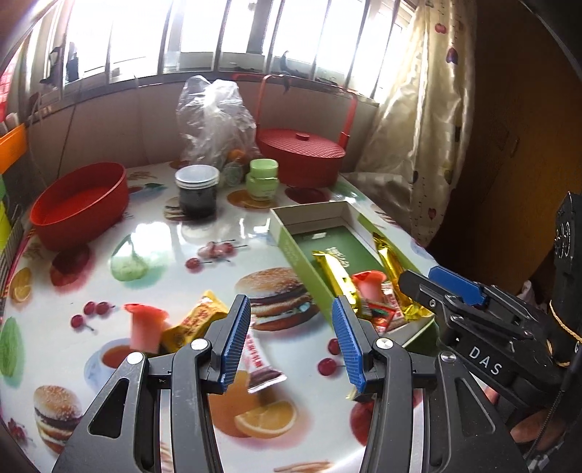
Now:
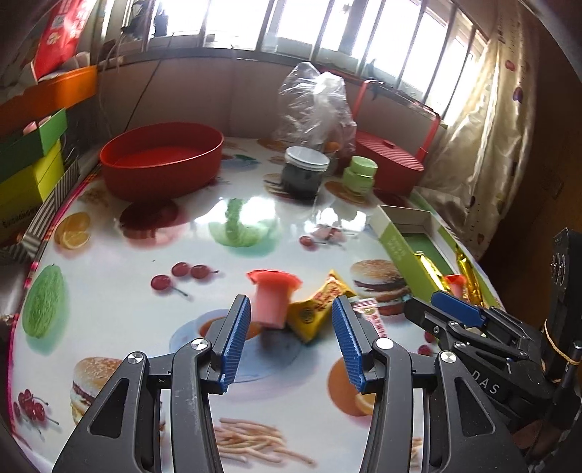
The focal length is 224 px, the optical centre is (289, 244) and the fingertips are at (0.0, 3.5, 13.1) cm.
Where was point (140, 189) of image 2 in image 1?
[60, 240]
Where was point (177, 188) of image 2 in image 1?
[89, 232]
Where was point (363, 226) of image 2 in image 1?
[261, 234]
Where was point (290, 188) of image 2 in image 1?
[187, 209]
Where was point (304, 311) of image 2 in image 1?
[176, 336]
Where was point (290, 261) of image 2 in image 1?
[172, 288]
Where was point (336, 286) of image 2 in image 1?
[205, 308]
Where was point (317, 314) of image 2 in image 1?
[186, 339]
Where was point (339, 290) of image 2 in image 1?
[207, 313]
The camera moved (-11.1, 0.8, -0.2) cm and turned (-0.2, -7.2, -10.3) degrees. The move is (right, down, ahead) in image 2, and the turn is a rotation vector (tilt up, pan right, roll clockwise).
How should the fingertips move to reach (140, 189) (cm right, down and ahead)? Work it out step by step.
Match in image 1: (60, 240)
Lens distortion: too large to triangulate
Estimated depth ≈ 24.2 cm
Right of the camera ≈ -19.7 cm
Down from the camera ≈ -7.2 cm
From the fingertips = (right, down, depth) - fingertips = (-19.7, -7.2, 24.2) - (0.0, 3.5, 13.1) = (-19.7, -10.7, 11.1) cm
Between the fingers? no
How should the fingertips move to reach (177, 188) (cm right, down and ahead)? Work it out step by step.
Match in image 1: (89, 232)
Lens distortion: too large to triangulate
Estimated depth ≈ 27.2 cm
Right of the camera ≈ -15.3 cm
Down from the camera ≈ -7.6 cm
From the fingertips = (right, down, depth) - fingertips = (-15.3, -7.6, 27.2) - (0.0, 3.5, 13.1) = (-15.3, -11.1, 14.1) cm
Between the fingers? no
